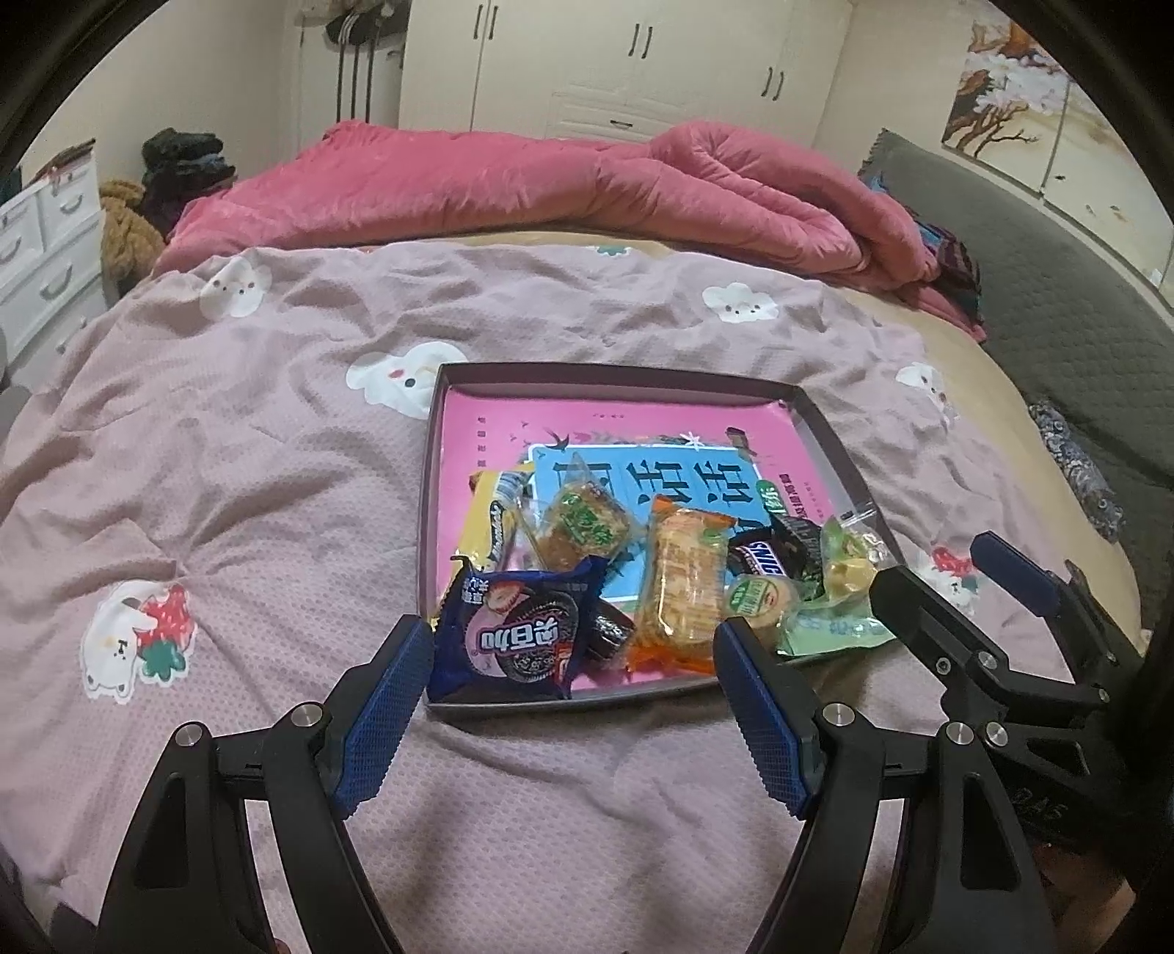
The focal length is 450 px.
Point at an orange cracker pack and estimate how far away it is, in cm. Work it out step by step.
Pixel: (682, 580)
Edges: (642, 584), (725, 598)
Apparent size = √((725 − 642)² + (598 − 584)²) = 84 px
True size ≈ 4.4 cm
Depth = focal length × true size ÷ apparent size = 450 × 4.4 ÷ 84 = 23.6 cm
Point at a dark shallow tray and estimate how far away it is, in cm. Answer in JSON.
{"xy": [431, 470], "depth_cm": 25.2}
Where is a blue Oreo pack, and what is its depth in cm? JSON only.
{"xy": [513, 632], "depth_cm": 17.5}
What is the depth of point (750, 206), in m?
0.640
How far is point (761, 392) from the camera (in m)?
0.358
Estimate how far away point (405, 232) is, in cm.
49.8
